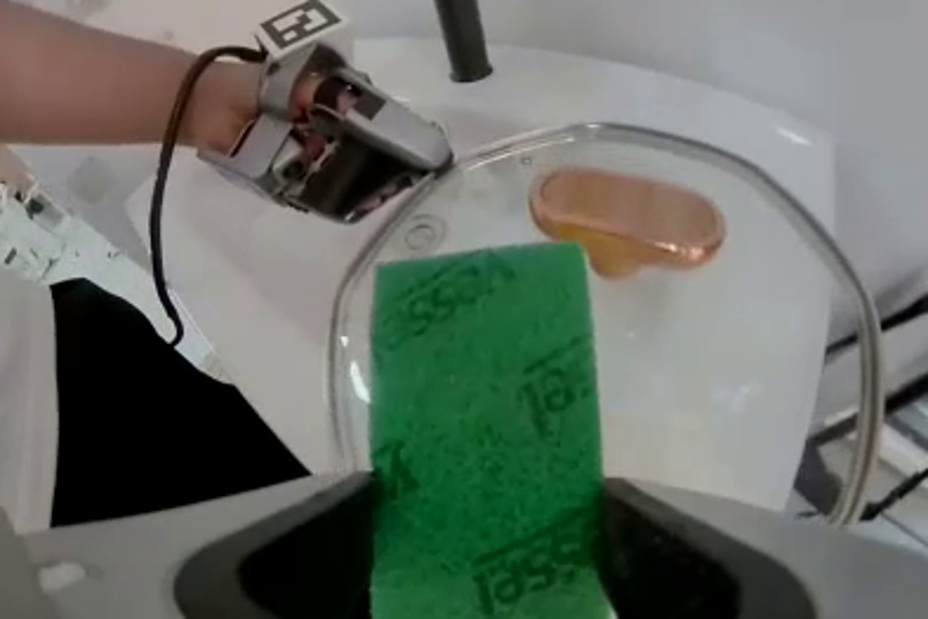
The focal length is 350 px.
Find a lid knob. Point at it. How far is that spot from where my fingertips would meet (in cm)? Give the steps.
Where the fingertips would meet: pixel (466, 465), depth ≈ 10.7 cm
Lid knob: pixel (627, 215), depth ≈ 12.3 cm
Forward = object depth − fingertip depth = 12.3 − 10.7 = 1.6 cm
Right of the fingertips ≈ 5.8 cm
Down from the fingertips ≈ -8.3 cm
Straight-line distance = √(forward² + right² + down²) = √(1.6² + 5.8² + (-8.3)²) = 10.3 cm
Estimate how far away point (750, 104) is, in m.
0.243
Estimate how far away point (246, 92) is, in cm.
20.6
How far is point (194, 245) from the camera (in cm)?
29.7
